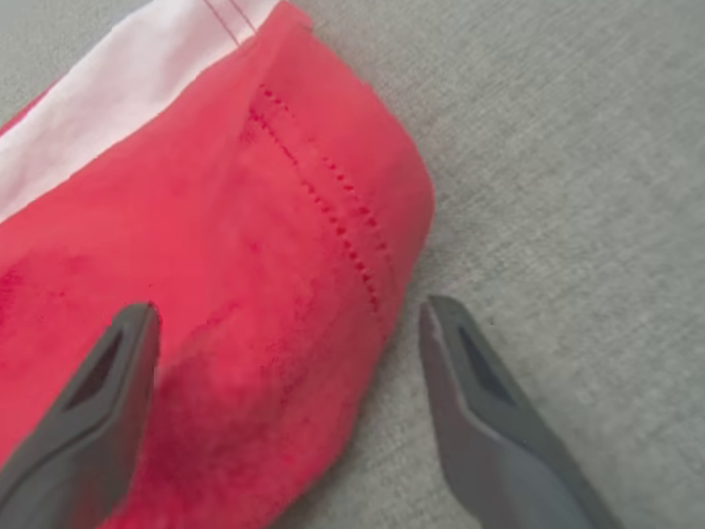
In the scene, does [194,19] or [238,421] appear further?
[194,19]

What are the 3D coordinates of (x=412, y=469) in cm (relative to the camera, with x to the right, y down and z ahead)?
(0.9, 3.1, 10.1)

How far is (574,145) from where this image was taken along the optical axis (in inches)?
4.48

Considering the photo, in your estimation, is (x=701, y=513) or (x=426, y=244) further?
(x=426, y=244)

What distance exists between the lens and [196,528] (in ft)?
0.345

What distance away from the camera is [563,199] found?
0.361ft

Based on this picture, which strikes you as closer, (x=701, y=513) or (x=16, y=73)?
(x=701, y=513)

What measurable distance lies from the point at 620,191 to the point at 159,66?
11.1cm

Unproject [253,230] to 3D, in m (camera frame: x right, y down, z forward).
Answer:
(-0.018, -0.006, 0.113)

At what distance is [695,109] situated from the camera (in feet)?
0.352

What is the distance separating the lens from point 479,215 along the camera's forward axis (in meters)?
0.115

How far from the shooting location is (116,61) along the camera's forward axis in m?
0.161

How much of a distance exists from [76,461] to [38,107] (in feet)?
0.411

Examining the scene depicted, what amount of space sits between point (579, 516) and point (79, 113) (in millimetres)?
147

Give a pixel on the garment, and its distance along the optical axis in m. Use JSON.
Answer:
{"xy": [30, 288], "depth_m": 0.141}

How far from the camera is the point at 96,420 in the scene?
77mm

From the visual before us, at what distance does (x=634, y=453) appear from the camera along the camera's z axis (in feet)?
0.294
